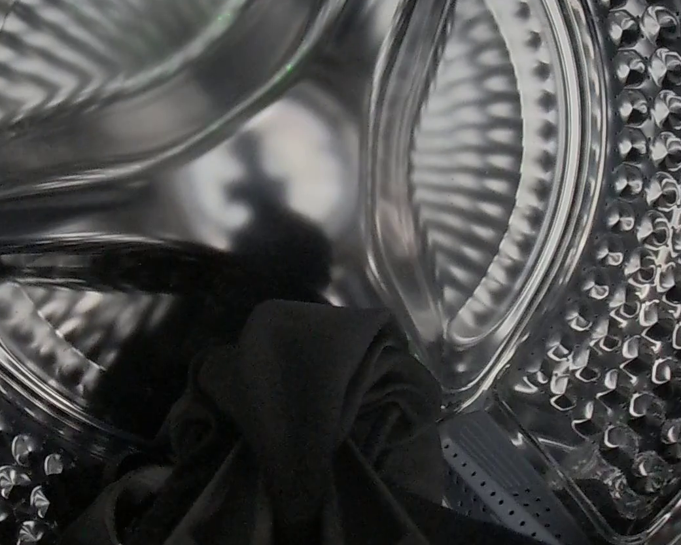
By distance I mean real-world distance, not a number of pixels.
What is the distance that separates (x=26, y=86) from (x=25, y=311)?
0.466 feet

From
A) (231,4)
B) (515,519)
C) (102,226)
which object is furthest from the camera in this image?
(515,519)

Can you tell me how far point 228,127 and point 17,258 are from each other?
0.150 metres

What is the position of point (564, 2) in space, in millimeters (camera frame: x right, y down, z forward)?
(168, -185, 178)

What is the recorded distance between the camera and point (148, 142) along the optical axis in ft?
0.426

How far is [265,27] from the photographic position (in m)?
0.122

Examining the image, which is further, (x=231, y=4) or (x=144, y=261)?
(x=144, y=261)

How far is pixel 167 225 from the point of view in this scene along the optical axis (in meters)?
0.149

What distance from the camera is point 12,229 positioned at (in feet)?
0.442

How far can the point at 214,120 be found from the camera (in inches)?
5.06

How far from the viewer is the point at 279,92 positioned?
13.1cm

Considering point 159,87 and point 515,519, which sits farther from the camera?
point 515,519

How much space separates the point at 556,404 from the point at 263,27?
1.033ft

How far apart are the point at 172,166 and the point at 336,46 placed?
0.305 ft

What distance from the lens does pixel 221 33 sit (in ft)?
0.388

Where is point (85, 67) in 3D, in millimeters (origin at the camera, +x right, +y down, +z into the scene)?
(-116, -95, 113)

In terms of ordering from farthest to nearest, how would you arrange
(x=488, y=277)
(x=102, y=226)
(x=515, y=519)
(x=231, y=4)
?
(x=488, y=277), (x=515, y=519), (x=102, y=226), (x=231, y=4)

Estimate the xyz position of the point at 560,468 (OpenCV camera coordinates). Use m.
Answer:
(0.165, 0.144, 0.214)

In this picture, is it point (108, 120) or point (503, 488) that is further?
point (503, 488)

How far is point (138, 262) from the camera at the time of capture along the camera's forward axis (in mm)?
156

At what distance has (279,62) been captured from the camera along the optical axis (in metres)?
0.126

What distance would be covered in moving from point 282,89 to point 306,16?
37 mm

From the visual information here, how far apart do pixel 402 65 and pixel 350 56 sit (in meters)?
0.028
